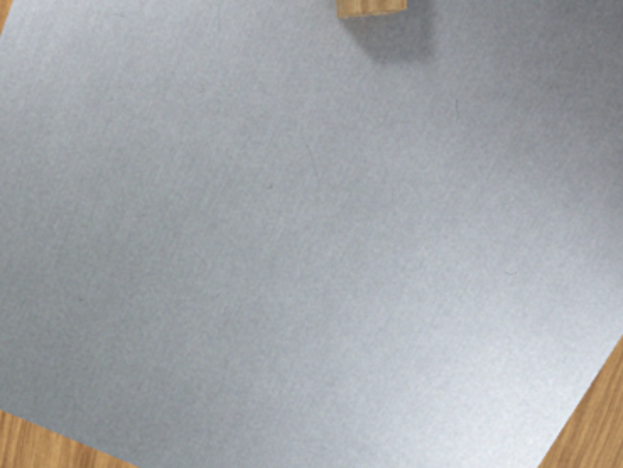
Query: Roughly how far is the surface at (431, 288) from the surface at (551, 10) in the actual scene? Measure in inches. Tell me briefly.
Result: Approximately 5.7 inches.
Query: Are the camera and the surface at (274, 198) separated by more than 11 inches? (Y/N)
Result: Y
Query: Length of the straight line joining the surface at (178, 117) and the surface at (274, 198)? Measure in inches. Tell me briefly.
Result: About 2.5 inches apart.
